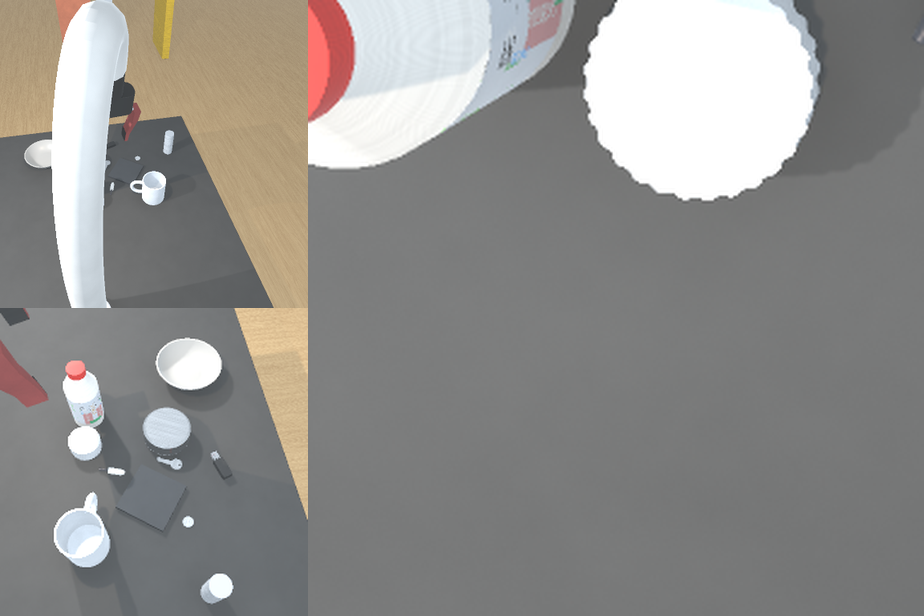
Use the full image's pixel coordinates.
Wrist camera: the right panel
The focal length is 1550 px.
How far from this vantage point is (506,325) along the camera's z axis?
435 mm

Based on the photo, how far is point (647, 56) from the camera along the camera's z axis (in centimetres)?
38.1

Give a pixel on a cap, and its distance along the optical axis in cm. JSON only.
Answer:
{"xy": [703, 80], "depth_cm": 38.0}

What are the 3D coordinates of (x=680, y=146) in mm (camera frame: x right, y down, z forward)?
(16, -40, 386)

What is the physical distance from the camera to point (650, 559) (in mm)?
448

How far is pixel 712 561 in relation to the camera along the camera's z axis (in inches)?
17.51

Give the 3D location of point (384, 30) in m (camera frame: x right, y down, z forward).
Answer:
(-0.043, -0.052, 0.300)

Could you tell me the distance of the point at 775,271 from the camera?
41.6 centimetres

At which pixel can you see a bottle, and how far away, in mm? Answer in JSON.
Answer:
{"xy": [367, 13], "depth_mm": 297}

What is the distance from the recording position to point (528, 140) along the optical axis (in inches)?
16.48

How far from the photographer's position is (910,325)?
0.413 meters

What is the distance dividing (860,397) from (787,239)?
0.048 m

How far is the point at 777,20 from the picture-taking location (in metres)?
0.372
